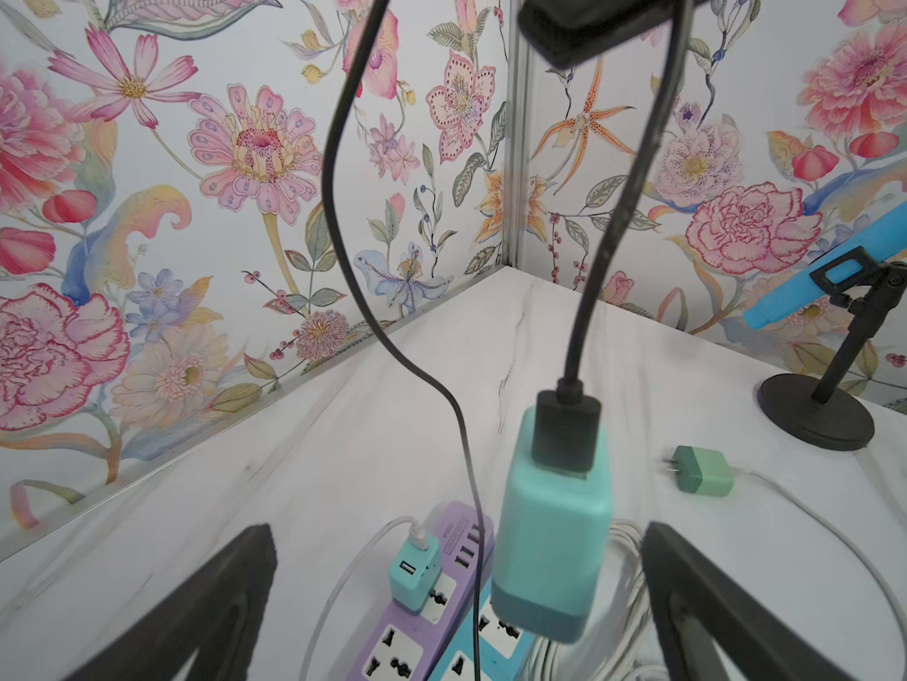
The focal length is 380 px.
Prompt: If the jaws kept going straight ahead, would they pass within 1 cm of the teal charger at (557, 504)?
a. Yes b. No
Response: b

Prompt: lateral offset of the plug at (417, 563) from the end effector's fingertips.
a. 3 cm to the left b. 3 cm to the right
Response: a

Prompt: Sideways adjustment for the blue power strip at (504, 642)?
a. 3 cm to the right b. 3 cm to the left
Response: a

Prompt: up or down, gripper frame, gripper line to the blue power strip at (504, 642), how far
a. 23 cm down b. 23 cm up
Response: a

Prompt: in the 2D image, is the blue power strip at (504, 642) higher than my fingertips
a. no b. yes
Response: a

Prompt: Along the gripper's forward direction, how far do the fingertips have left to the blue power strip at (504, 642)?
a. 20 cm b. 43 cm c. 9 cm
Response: c

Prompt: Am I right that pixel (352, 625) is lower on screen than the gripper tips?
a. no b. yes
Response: b

